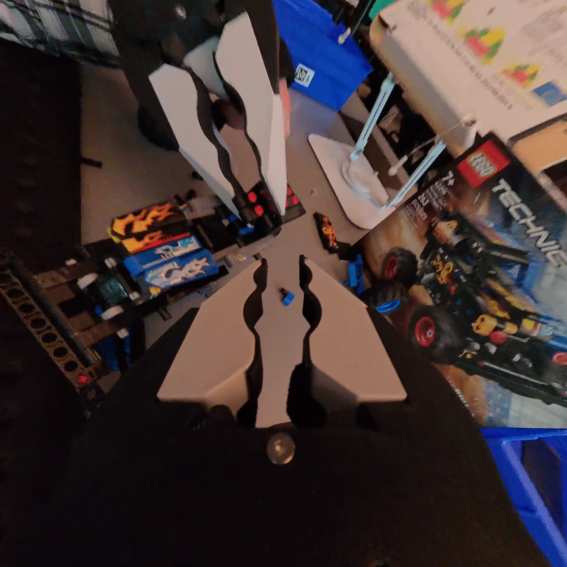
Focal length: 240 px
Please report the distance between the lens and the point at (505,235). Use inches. 8.6 in.
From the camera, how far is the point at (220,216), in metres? 0.156 m.
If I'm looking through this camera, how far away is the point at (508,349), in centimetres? 23.1 cm.
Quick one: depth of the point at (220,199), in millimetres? 156 mm.
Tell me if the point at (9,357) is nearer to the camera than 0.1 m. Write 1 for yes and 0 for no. 0
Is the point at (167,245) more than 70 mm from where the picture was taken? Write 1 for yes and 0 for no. 1
